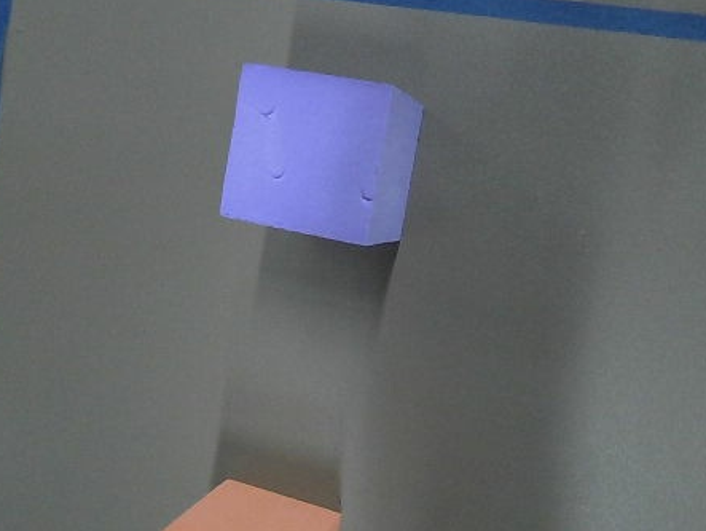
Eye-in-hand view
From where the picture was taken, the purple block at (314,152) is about 27.7 centimeters away.
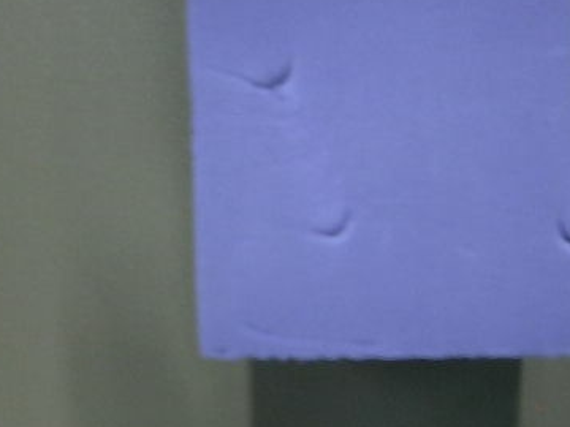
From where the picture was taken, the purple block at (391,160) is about 11.1 centimeters away.
